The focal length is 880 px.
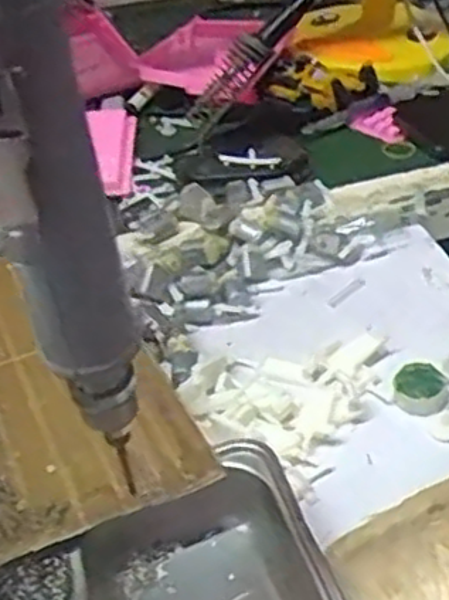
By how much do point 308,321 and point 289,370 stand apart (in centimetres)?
5.9

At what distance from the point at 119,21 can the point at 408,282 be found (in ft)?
2.04

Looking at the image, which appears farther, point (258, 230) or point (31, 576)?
point (258, 230)

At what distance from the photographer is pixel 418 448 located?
51.7 cm

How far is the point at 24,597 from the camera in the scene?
16.93 inches

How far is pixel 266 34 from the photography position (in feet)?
2.44

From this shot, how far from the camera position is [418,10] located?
1007mm

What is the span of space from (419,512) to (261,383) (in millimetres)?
159

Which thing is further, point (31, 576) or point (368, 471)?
point (368, 471)

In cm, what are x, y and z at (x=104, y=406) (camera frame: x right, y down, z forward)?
(-4.3, 3.8, 32.3)

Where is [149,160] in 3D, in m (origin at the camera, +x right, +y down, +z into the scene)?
(-0.067, -0.126, 0.815)

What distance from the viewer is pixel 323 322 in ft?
2.02

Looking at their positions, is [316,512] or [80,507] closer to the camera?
[80,507]

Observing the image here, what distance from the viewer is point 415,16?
1000 mm

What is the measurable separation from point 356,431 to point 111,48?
690mm

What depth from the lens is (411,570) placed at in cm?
42.3

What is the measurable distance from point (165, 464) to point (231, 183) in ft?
1.16

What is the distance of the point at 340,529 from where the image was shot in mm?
492

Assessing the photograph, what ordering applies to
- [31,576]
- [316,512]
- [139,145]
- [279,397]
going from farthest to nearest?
[139,145] > [279,397] > [316,512] > [31,576]

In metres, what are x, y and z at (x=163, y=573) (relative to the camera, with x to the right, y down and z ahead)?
(-0.031, 0.142, 0.461)

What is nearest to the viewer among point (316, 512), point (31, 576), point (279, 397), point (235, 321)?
point (31, 576)

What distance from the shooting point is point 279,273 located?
26.21 inches

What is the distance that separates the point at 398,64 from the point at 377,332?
0.42 meters
